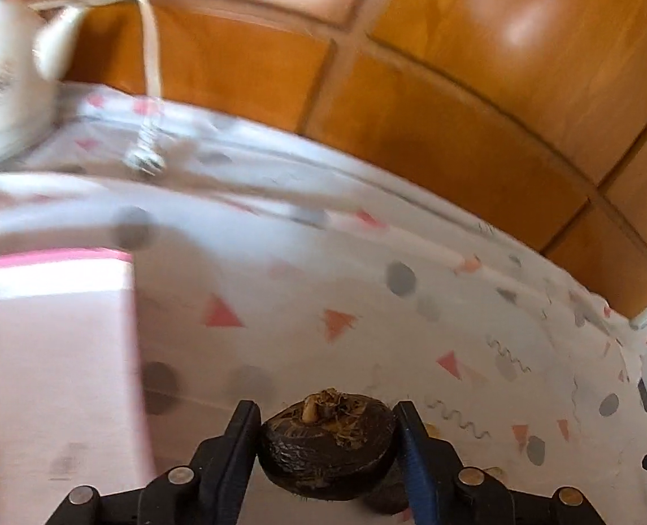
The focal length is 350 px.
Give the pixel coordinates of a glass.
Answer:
(147,139)

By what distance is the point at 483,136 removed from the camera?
0.356 meters

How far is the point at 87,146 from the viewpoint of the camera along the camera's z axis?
0.279 metres

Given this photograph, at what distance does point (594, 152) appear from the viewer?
338 mm

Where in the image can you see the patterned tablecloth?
(327, 286)

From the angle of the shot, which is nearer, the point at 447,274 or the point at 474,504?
the point at 474,504

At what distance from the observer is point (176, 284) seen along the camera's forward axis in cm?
21.2

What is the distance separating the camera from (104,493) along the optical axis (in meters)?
0.110

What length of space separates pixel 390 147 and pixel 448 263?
6.03 inches

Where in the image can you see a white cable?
(152, 66)

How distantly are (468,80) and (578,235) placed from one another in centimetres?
29.8

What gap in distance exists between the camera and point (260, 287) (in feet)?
0.785

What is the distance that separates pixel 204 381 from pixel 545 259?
1.614 feet

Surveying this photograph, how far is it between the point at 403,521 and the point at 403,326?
0.494 feet

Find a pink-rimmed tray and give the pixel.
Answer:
[16, 364]

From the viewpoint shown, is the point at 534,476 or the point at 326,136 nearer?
the point at 534,476

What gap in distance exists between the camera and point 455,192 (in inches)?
16.13

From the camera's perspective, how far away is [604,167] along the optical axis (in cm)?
34.8

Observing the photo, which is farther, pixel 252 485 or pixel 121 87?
pixel 121 87

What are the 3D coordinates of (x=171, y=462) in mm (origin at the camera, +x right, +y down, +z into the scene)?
(-76, 95, 137)

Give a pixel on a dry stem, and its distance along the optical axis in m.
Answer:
(327,447), 0.084 m

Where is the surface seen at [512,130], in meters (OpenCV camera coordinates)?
(0.217, -0.163, 0.344)
